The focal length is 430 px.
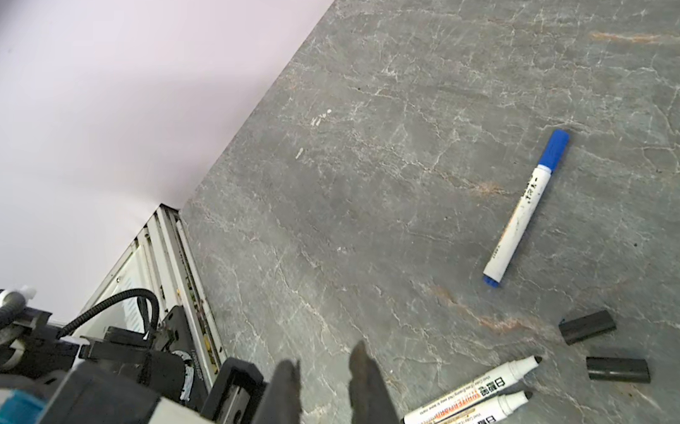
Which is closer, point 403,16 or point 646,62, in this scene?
point 646,62

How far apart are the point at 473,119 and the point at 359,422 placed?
1.325 feet

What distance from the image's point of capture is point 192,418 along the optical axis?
11.7cm

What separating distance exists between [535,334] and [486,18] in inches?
12.45

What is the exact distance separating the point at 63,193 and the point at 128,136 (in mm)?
132

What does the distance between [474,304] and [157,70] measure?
53.7 centimetres

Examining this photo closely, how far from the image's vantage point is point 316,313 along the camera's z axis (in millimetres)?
485

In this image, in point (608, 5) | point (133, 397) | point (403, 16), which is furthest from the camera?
point (403, 16)

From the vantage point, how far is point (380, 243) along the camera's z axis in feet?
1.515

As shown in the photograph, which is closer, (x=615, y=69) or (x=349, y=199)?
(x=615, y=69)

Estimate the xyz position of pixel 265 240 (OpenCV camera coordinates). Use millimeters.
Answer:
(-100, 32, 573)

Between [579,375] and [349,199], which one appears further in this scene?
[349,199]

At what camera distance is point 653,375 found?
0.304 meters

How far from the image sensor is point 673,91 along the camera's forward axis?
33.7 centimetres

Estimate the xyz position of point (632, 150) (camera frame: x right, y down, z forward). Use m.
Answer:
(0.231, -0.048, 0.344)

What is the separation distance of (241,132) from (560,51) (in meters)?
0.481

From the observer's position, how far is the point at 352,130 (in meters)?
0.540

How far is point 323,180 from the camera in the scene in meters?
0.543

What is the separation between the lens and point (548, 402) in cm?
33.5

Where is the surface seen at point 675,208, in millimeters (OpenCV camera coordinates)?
(239, -5, 318)

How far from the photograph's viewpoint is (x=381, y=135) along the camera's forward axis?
1.663 ft

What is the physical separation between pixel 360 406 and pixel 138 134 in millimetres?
684

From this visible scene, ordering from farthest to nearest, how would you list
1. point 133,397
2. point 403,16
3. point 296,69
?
point 296,69 → point 403,16 → point 133,397
